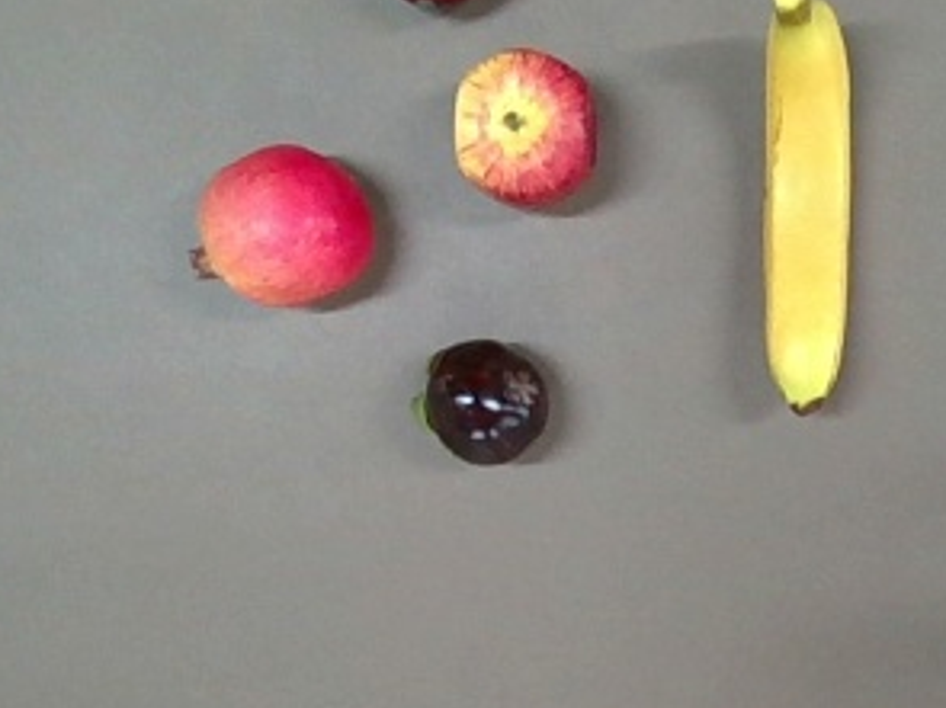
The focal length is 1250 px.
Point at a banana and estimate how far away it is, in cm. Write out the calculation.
Location: (803, 197)
Edge pixels: (764, 193), (851, 193)
Size in pixels = 851 - 764 = 87 px
Real size ~ 4.0 cm
Depth = focal length * real size / size in pixels = 1250 * 4.0 / 87 = 57.5 cm
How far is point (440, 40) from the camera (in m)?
0.616
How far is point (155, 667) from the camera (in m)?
0.671
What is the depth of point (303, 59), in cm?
62.1
